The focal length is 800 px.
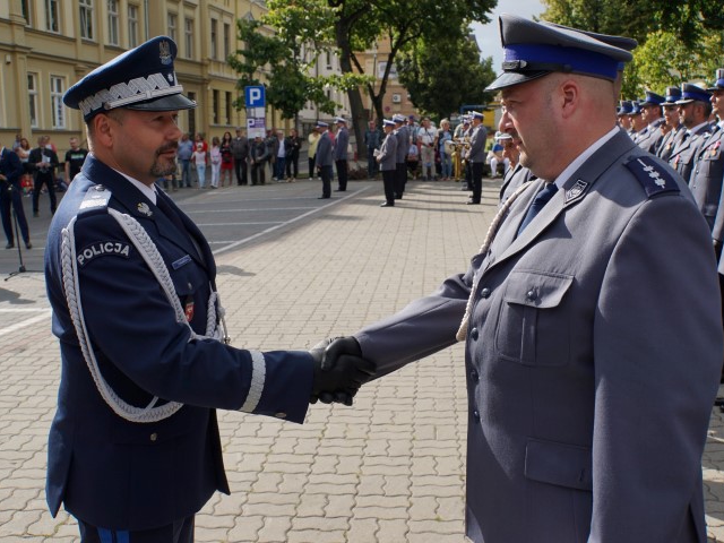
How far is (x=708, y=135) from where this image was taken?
25.0 feet

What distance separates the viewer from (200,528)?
4.04 m

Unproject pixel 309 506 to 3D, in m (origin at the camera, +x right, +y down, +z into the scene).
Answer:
(-0.28, 1.25, 4.26)

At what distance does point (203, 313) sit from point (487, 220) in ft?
47.2

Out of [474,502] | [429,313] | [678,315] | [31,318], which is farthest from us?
[31,318]

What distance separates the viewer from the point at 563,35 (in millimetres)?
2063

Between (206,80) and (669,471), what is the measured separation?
45942mm

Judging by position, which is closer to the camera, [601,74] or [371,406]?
[601,74]

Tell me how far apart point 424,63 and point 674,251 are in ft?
197

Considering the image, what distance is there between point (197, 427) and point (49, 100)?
1229 inches

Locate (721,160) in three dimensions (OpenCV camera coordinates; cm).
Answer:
(303, -94, 673)

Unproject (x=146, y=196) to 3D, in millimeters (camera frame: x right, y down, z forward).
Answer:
(-704, -246, 2620)

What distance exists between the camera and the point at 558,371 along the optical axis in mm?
1983

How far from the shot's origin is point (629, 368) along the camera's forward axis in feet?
5.96

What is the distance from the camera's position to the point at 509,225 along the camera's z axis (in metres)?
2.41

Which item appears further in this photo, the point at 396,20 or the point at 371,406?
the point at 396,20

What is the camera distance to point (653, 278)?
5.97 feet

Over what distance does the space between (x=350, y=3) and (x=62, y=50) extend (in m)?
12.1

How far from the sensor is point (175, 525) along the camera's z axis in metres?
2.59

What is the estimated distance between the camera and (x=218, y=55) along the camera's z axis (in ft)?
157

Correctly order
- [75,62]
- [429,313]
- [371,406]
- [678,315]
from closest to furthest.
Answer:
1. [678,315]
2. [429,313]
3. [371,406]
4. [75,62]

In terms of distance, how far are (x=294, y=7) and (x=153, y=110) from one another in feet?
87.4

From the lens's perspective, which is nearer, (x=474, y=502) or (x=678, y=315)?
(x=678, y=315)
